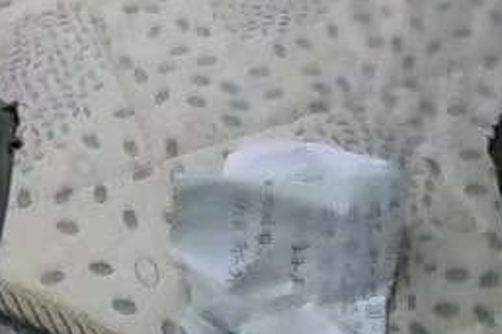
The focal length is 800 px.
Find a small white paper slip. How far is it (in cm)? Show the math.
Position in the image: (286, 243)
Edges: (186, 279), (391, 279)
Apparent size = 391 - 186 = 205 px
Actual size: about 6.9 cm
Depth = focal length * actual size / apparent size = 800 * 6.9 / 205 = 26.9 cm
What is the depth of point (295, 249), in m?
0.256
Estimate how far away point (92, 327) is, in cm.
26.7
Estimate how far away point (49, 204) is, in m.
0.299
